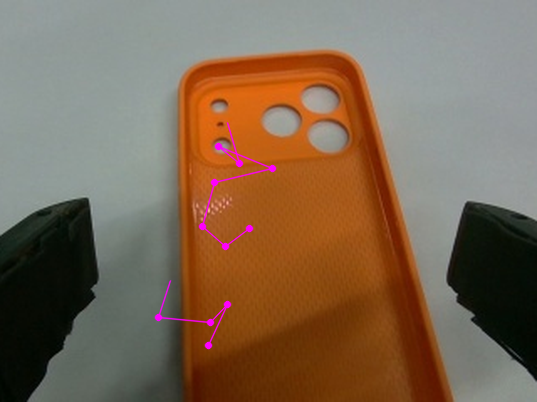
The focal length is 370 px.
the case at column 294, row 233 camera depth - 13.4 centimeters
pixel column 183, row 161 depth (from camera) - 13.4 centimeters
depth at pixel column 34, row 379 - 6.2 centimeters
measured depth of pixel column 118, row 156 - 14.7 centimeters
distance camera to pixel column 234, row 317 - 12.1 centimeters
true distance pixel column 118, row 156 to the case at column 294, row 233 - 7.9 centimeters
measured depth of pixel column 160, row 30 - 17.8 centimeters
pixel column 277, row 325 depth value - 12.0 centimeters
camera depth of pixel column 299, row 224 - 13.5 centimeters
